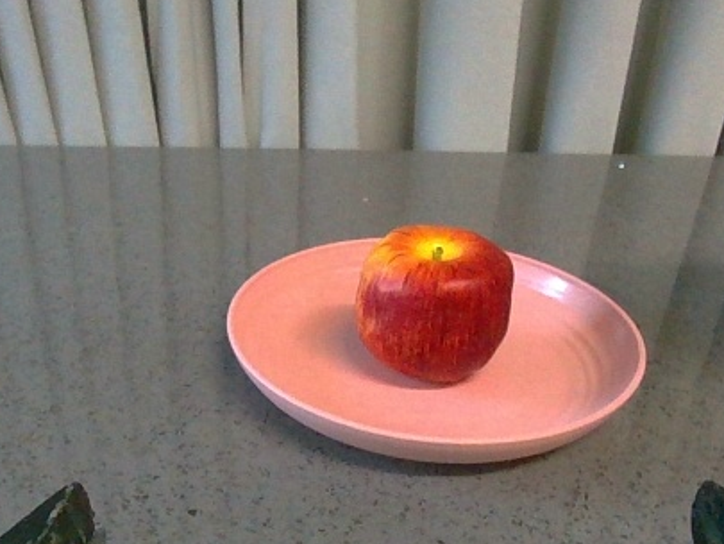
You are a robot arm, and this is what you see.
### Left or right of the claw is the plate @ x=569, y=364?
Right, no doubt.

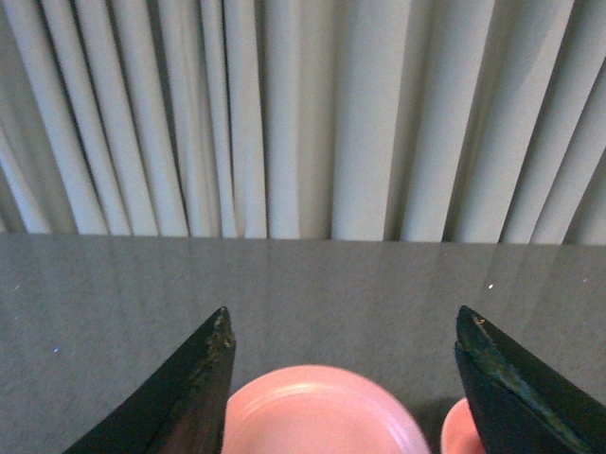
### Left or right of the claw is the plate @ x=299, y=409?
Left, no doubt.

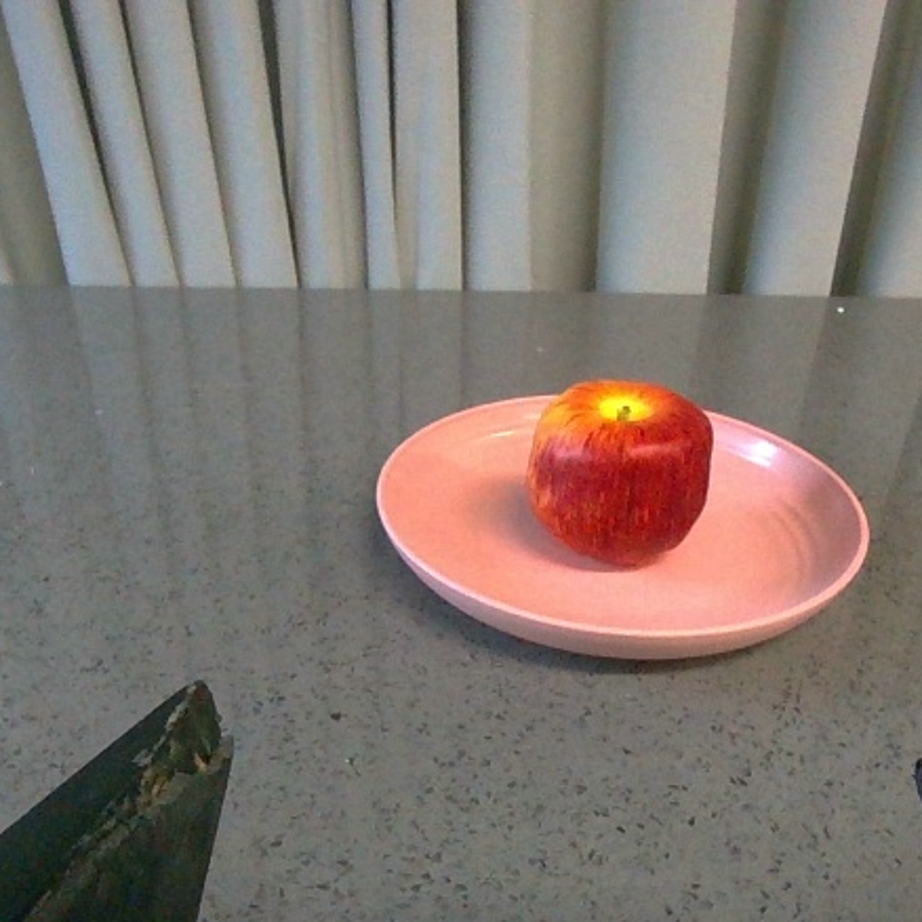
### Left or right of the claw is the plate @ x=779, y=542?
Right, no doubt.

